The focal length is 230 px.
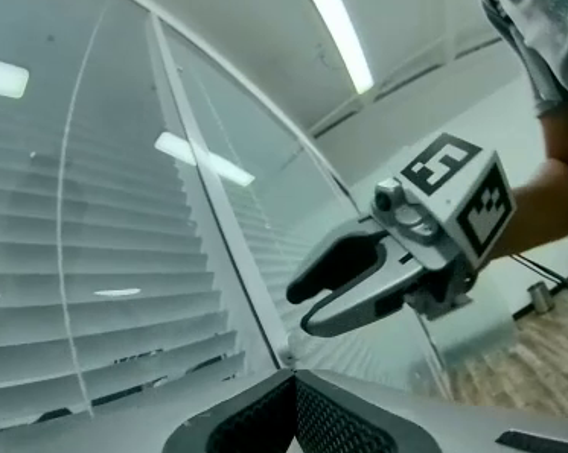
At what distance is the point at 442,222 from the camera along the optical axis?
126 mm

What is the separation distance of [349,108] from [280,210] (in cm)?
313.1

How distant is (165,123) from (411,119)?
3.394 metres

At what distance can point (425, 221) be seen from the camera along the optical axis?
0.518 ft

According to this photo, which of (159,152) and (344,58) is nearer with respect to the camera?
(159,152)

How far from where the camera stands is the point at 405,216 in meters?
0.171

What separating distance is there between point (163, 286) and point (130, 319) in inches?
1.96

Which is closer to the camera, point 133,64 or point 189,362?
point 189,362

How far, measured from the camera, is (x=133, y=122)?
0.310 m

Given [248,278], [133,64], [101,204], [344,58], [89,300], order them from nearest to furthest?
[89,300] → [101,204] → [248,278] → [133,64] → [344,58]

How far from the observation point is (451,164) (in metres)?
0.141

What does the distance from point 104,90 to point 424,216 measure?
1.515 feet

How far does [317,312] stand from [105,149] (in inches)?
11.98

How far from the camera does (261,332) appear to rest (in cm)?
23.6

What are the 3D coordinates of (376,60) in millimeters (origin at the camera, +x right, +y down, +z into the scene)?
(1051, -1961, 2310)

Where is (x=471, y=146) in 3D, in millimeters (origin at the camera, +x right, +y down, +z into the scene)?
(127, -59, 130)

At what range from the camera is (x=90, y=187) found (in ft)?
0.652

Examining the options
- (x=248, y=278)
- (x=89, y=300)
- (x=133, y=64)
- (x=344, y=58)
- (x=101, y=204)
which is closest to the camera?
(x=89, y=300)

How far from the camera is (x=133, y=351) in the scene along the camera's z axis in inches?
5.79

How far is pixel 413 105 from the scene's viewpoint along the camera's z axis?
2797mm

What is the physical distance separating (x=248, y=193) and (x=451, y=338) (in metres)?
3.234

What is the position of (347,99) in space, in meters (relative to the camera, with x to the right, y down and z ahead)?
(0.875, -1.791, 3.001)

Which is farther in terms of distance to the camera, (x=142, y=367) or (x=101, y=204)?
(x=101, y=204)
